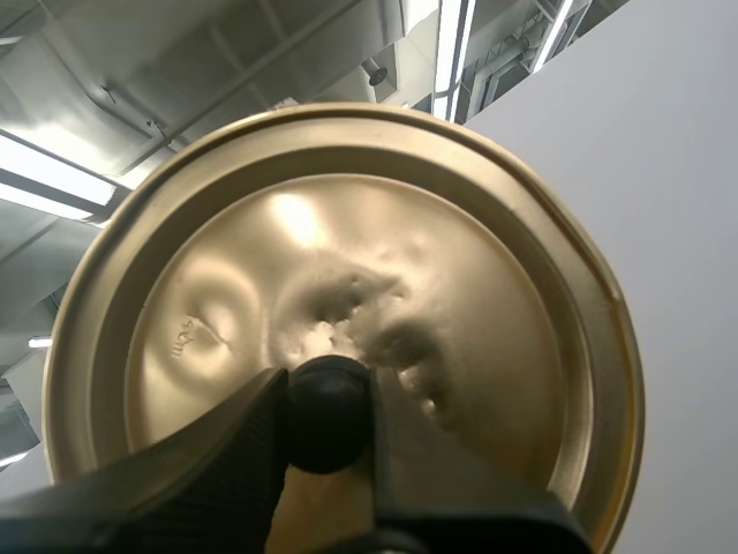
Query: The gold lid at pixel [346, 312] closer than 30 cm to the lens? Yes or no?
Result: yes
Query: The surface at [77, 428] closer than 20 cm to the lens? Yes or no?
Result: yes
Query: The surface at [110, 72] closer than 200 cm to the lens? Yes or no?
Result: yes
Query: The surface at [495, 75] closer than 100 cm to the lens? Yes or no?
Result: no
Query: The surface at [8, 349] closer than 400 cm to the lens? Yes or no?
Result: yes
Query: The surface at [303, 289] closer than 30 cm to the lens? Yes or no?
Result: yes
